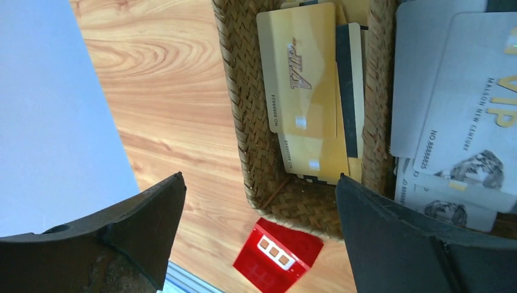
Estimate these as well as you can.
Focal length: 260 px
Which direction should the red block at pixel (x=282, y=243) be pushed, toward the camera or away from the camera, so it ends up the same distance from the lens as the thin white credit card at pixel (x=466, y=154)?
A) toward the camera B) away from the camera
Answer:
A
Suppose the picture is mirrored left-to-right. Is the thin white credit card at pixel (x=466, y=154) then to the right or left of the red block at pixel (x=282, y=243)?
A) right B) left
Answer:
B
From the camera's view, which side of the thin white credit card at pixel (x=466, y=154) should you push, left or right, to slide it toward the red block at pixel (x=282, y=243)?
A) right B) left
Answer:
A
